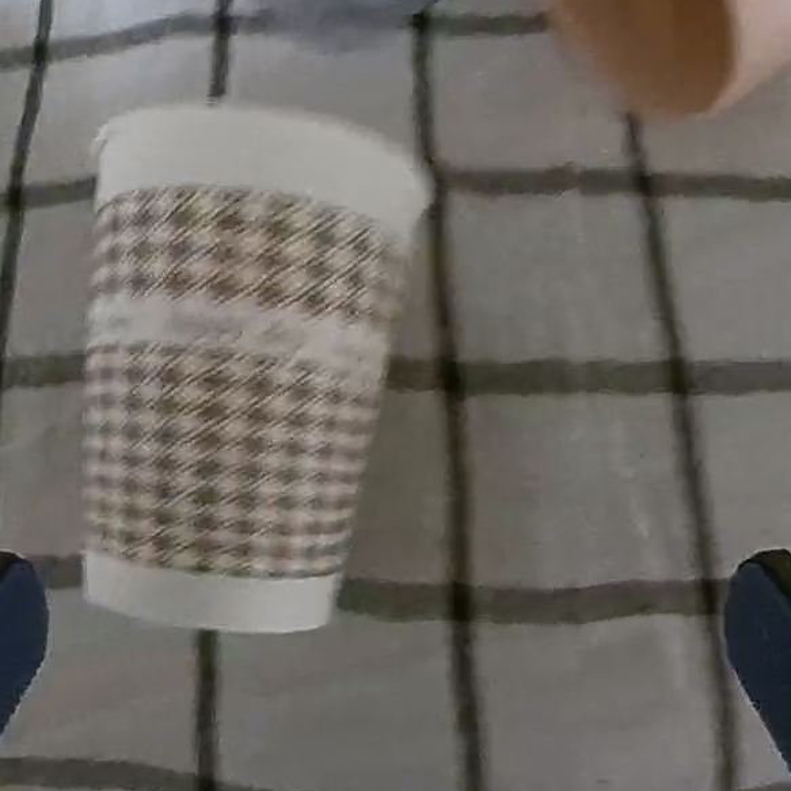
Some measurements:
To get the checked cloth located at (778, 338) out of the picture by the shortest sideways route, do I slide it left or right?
right
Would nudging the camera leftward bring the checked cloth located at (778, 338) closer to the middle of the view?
no
